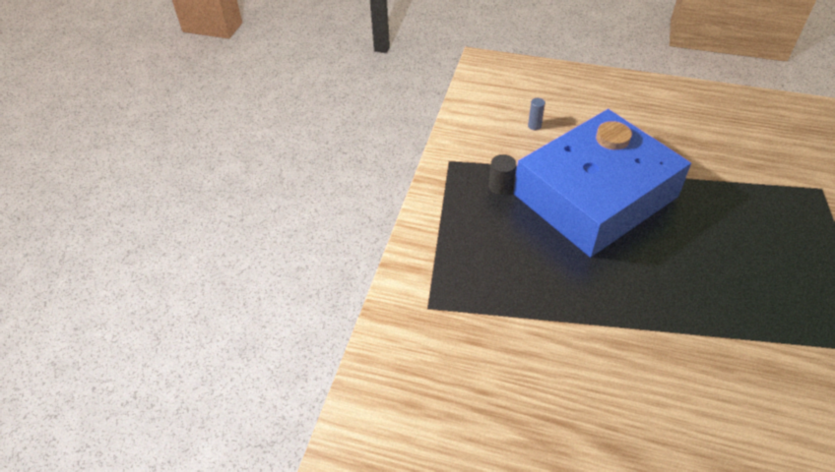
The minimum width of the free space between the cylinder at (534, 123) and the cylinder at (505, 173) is 10.2 cm.
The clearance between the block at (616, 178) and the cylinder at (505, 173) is 0.4 cm.
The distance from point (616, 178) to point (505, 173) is 12.8 cm.
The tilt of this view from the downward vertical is 40°.
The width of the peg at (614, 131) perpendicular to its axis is 4.0 cm.
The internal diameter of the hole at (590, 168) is 1.8 cm.
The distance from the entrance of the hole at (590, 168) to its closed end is 0.5 cm.
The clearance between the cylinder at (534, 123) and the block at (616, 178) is 6.8 cm.
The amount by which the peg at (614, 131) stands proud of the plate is 1.1 cm.
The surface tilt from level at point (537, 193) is 90°.
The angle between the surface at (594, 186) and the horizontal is 0°.
